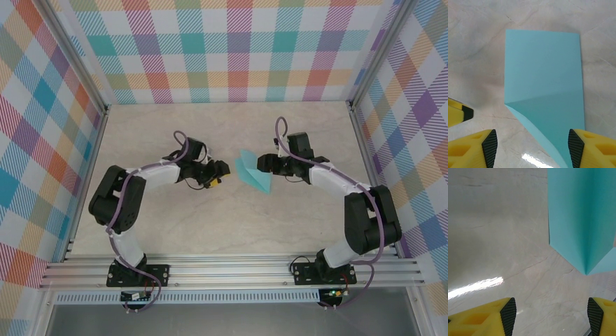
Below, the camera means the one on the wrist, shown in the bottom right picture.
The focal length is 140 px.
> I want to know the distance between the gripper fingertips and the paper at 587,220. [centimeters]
15.9
